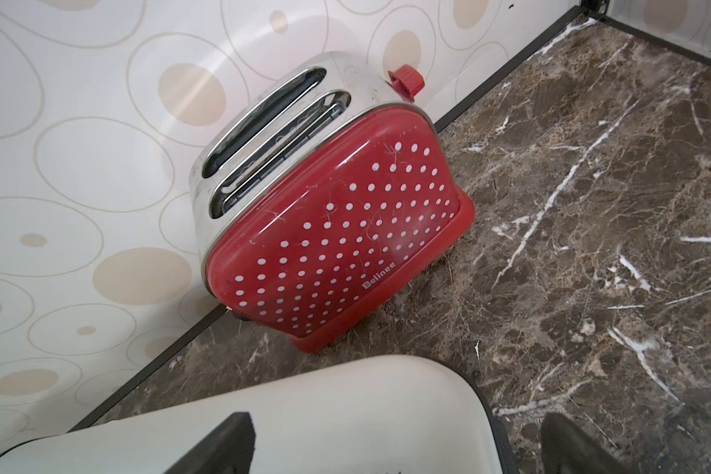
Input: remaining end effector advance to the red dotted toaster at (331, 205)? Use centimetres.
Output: 17.2 cm
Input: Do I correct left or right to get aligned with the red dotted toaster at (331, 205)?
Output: left
